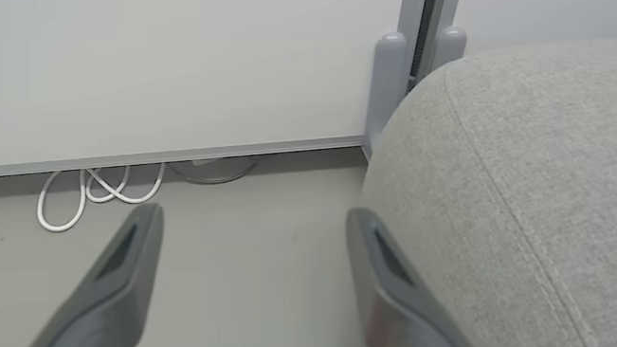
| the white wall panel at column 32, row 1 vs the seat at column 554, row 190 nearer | the seat |
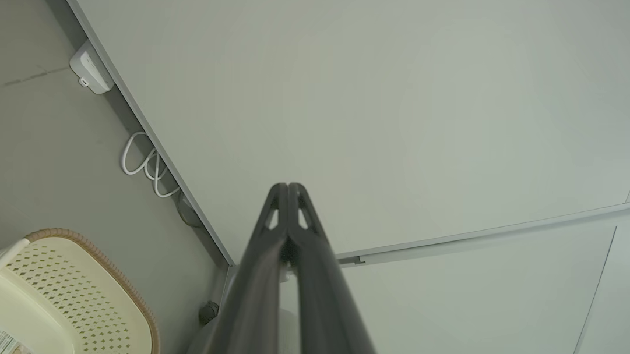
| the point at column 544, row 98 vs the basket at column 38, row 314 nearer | the basket at column 38, row 314 |
